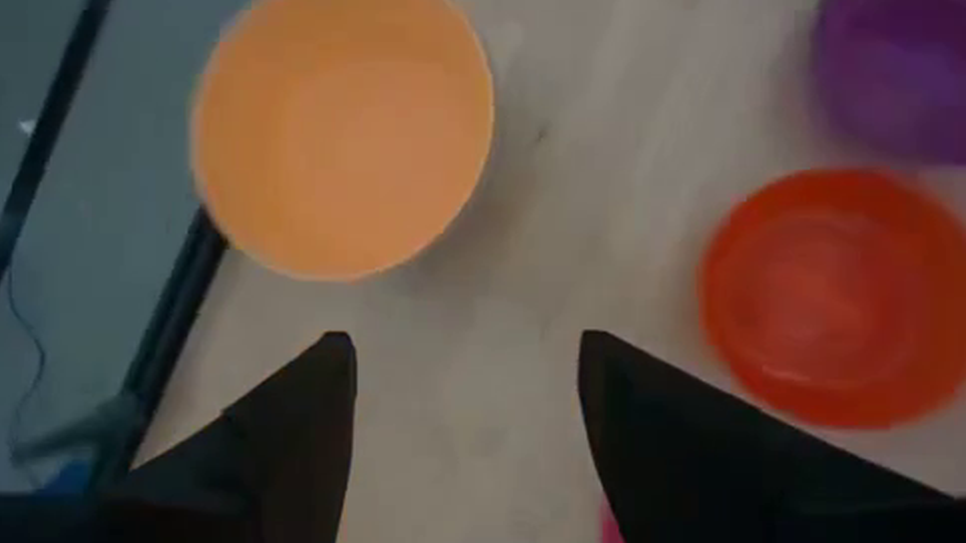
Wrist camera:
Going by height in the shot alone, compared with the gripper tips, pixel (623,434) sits lower.
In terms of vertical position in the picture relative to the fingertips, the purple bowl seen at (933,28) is further up.
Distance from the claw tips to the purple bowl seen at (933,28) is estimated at 34 cm.
